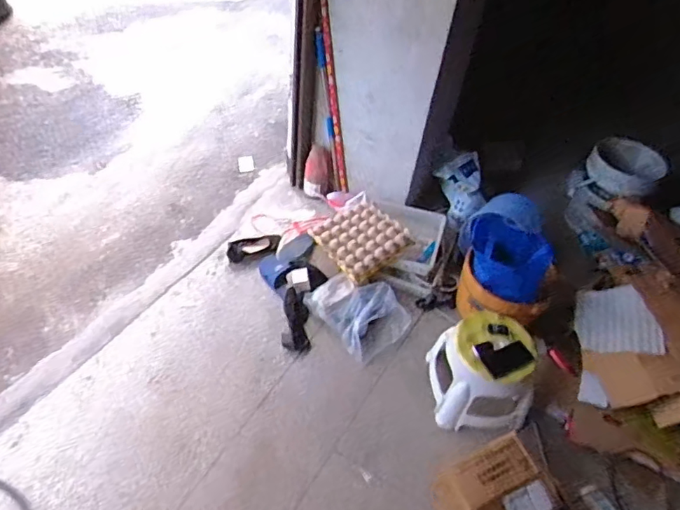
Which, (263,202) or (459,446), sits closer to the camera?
(459,446)

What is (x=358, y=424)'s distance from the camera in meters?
1.683

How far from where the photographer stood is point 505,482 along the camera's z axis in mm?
1383

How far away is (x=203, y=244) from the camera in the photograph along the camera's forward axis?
217.9 centimetres

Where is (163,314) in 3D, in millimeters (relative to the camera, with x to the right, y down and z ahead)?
(-650, 221, 1909)

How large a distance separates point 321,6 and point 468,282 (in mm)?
1131

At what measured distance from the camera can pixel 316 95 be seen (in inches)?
83.11

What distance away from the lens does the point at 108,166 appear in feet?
8.467

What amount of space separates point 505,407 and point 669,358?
49.0 centimetres

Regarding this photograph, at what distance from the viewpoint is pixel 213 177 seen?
251.6 cm

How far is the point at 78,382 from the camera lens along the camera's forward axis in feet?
5.564

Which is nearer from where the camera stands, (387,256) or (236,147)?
(387,256)

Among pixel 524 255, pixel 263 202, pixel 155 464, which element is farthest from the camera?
pixel 263 202

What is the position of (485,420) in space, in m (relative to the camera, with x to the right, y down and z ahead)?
(0.456, 0.518, 1.622)

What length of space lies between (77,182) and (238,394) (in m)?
1.439

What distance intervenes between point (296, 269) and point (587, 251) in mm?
1283

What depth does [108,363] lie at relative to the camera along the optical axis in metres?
1.754

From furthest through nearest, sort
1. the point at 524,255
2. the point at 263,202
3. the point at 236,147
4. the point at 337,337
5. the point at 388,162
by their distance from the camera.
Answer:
the point at 236,147 > the point at 263,202 > the point at 388,162 > the point at 337,337 > the point at 524,255

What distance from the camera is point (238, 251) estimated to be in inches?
82.48

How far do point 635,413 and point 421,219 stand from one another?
3.500 ft

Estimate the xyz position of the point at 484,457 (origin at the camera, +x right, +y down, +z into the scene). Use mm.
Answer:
(392, 547, 1403)

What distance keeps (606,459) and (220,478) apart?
1178 millimetres

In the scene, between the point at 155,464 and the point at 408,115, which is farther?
the point at 408,115
